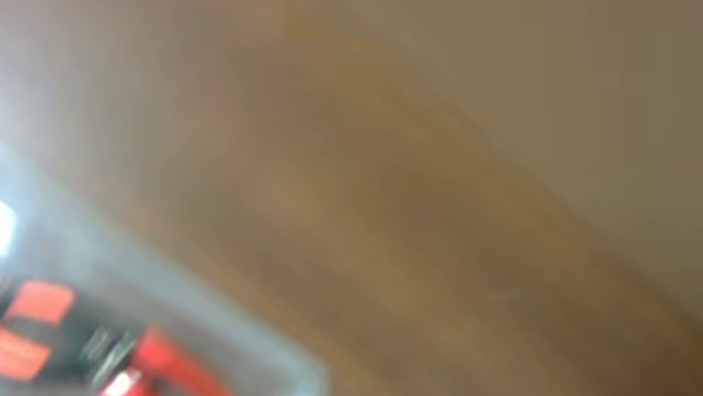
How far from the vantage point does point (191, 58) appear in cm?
51.7

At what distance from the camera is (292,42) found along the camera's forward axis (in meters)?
0.555

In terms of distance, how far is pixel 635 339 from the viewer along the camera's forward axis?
526 mm

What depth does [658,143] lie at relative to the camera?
0.427 m

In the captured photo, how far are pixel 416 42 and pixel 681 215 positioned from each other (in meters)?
0.268

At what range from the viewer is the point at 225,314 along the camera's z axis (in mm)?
433

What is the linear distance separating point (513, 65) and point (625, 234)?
0.645ft

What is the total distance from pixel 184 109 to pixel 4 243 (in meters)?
0.173

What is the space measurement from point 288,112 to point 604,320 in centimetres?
35.6

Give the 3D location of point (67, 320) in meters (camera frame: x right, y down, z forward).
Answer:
(-0.201, 0.087, 0.401)

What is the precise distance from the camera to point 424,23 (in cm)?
47.9

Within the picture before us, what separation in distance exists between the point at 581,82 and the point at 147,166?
34.7 centimetres

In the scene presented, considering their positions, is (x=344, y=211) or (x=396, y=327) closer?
(x=396, y=327)

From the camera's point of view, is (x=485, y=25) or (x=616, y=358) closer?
(x=485, y=25)

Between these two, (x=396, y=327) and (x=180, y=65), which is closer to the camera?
(x=396, y=327)

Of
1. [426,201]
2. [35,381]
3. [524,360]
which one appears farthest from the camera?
[426,201]

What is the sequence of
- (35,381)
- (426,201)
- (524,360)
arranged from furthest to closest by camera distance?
1. (426,201)
2. (524,360)
3. (35,381)

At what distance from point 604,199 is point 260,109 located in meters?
0.319

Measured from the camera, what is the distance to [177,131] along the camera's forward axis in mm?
484

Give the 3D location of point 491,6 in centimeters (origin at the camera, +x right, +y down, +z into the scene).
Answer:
(10.5, -14.3, 43.0)

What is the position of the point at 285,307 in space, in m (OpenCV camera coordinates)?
(-0.052, 0.088, 0.447)

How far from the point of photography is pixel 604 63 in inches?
16.02

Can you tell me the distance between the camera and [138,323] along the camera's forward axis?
0.413 meters
